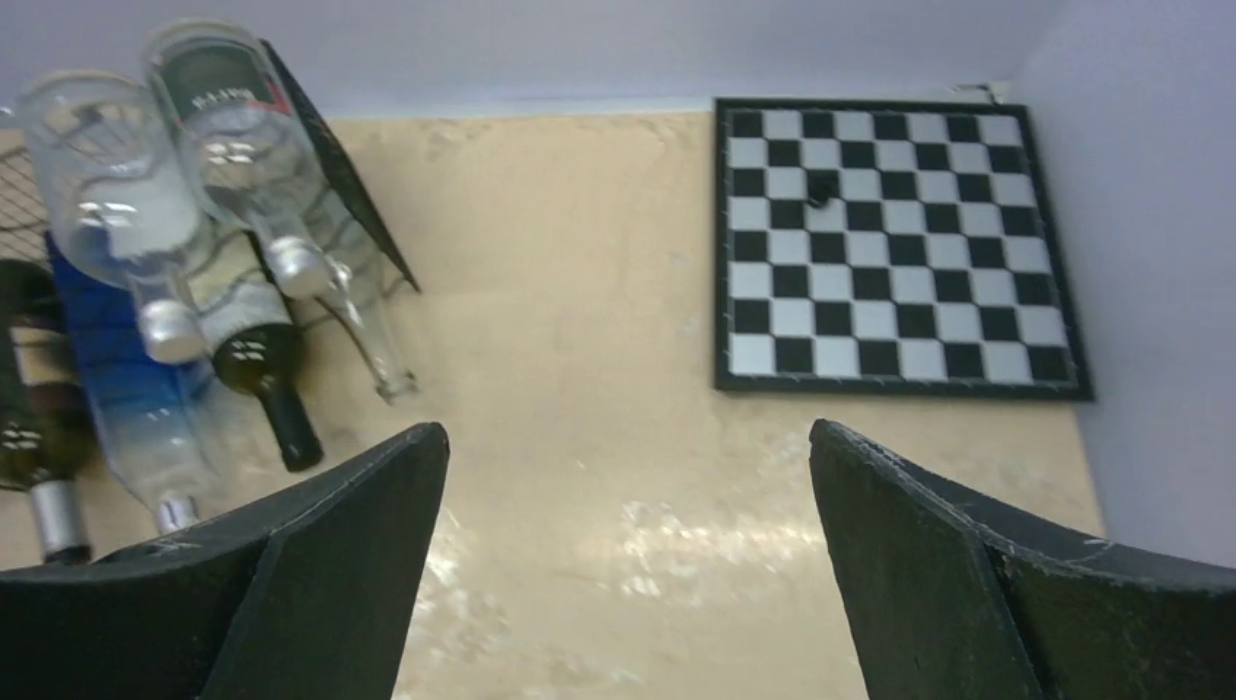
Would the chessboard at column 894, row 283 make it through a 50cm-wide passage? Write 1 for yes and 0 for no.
1
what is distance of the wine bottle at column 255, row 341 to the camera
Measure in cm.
Its depth is about 50.8cm.
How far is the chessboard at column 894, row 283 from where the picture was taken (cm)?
Roughly 56.9cm.
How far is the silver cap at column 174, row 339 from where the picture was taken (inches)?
It's about 17.2in away.
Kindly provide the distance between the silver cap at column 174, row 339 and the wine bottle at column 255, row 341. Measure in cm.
Roughly 7.3cm.
